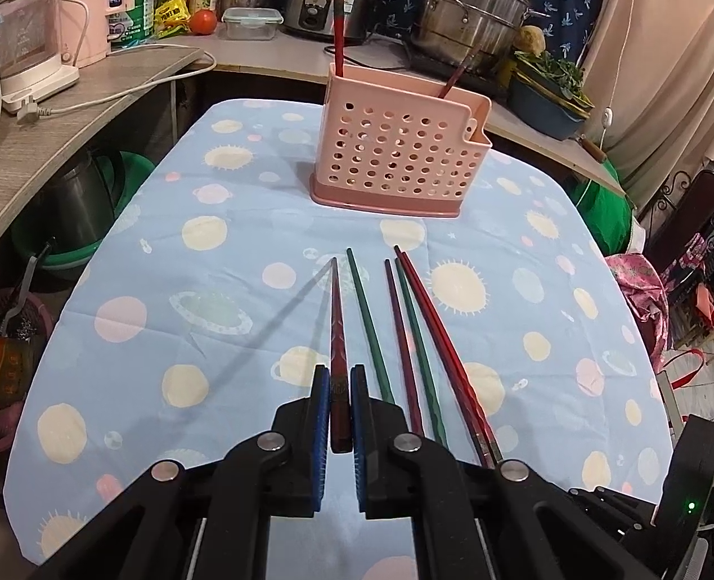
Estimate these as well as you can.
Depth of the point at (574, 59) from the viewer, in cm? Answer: about 80.1 centimetres
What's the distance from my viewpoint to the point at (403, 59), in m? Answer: about 0.788 metres
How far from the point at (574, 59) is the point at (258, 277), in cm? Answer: about 123.8 centimetres
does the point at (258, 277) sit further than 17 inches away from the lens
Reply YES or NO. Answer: NO
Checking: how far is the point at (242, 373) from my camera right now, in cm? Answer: about 23.6 centimetres
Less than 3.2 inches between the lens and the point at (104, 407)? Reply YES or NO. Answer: NO
